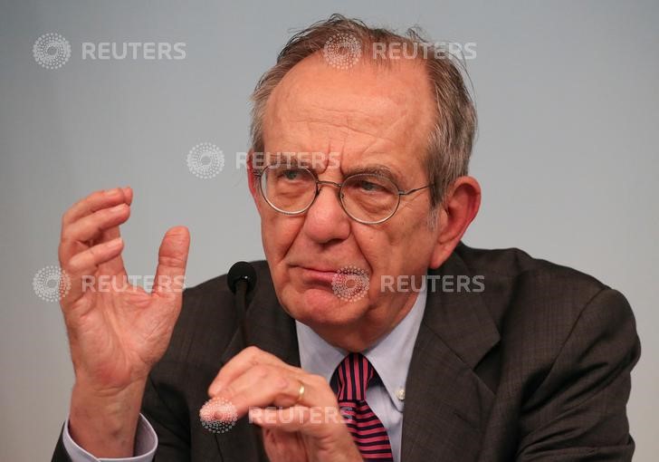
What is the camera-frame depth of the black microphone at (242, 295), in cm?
447.7
